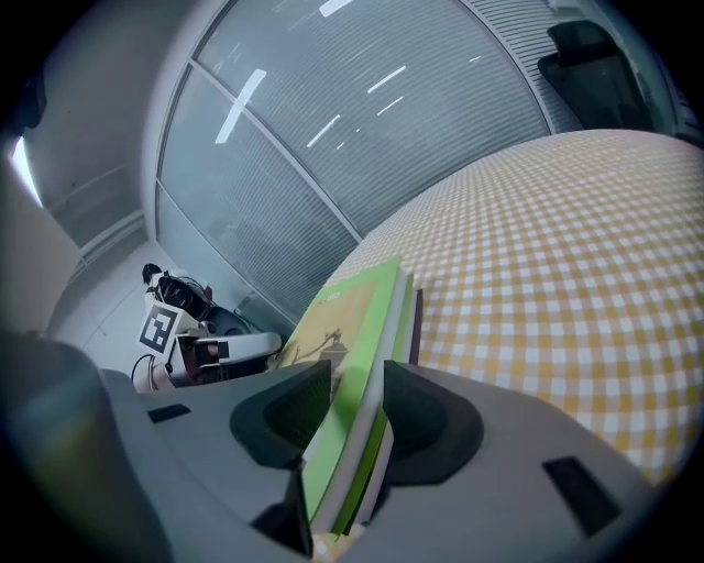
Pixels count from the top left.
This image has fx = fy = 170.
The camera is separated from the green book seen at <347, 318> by 16.1 centimetres.
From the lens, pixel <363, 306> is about 15.9 centimetres away.
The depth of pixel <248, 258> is 117.0 centimetres.
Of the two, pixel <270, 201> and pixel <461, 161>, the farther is pixel <270, 201>.
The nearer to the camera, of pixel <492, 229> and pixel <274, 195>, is pixel <492, 229>.
